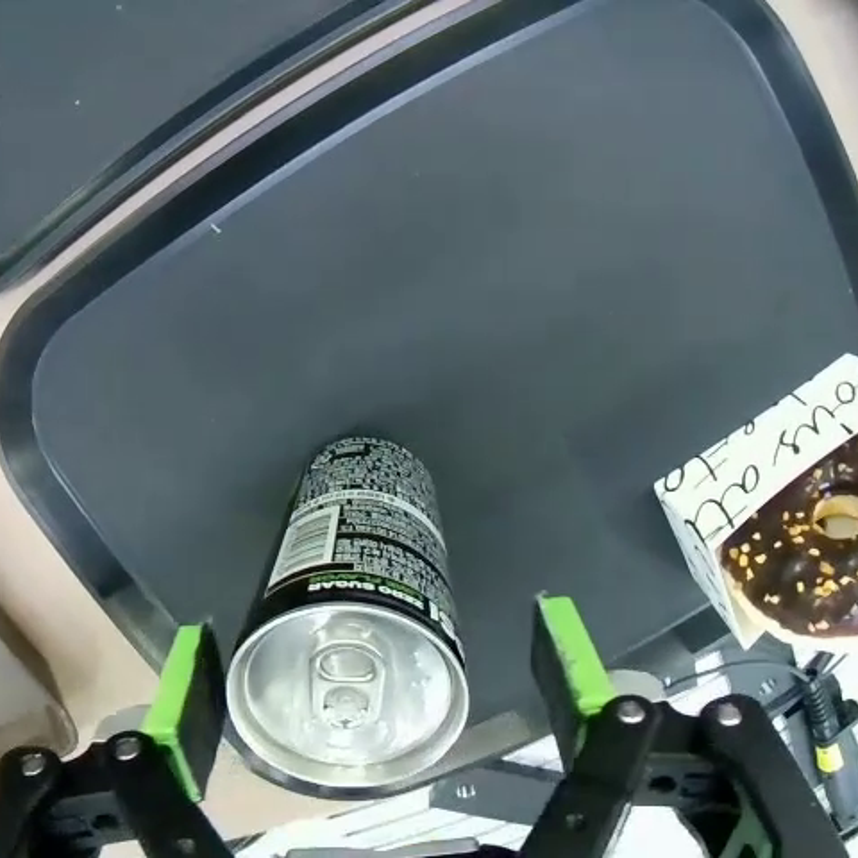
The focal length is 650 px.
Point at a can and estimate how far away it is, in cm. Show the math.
Pixel: (347, 683)
Endpoints: (245, 628), (450, 601)
Size in the image = √((450 − 245)² + (628 − 601)²) = 207 px
Actual size ≈ 4.4 cm
Distance from the camera = focal length × actual size ÷ size in the image = 650 × 4.4 ÷ 207 = 13.8 cm
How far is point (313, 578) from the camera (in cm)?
13.5
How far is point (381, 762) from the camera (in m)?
0.132
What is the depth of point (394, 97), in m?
0.192
